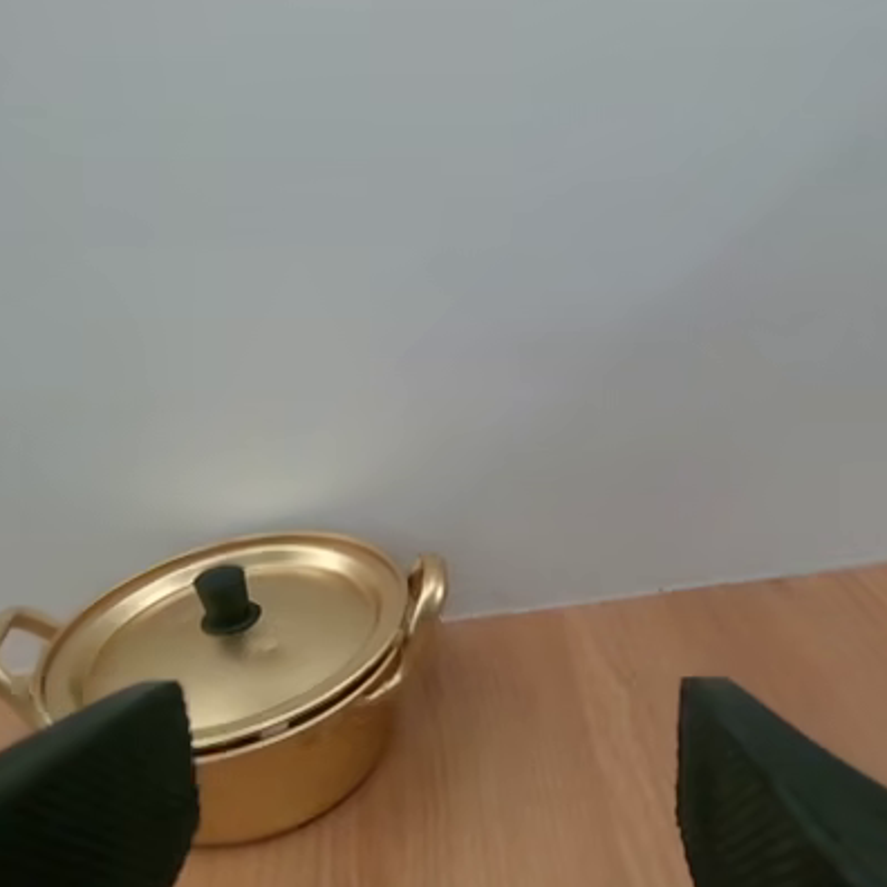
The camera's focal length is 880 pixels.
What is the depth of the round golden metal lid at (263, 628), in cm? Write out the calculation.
Actual span ≈ 16.0 cm
Opposite edges: (46, 706), (404, 578)
Span in pixels = √((404 - 46)² + (706 - 578)²) = 380 px
Depth = focal length × actual span / span in pixels = 880 × 16.0 / 380 = 37.1 cm
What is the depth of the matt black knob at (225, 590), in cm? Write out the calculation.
Actual span ≈ 3.1 cm
Opposite edges: (221, 565), (233, 633)
Span in pixels = √((233 - 221)² + (633 - 565)²) = 69 px
Depth = focal length × actual span / span in pixels = 880 × 3.1 / 69 = 39.5 cm
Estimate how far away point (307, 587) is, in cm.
42.5
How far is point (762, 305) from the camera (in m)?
0.462
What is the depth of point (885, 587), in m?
0.514
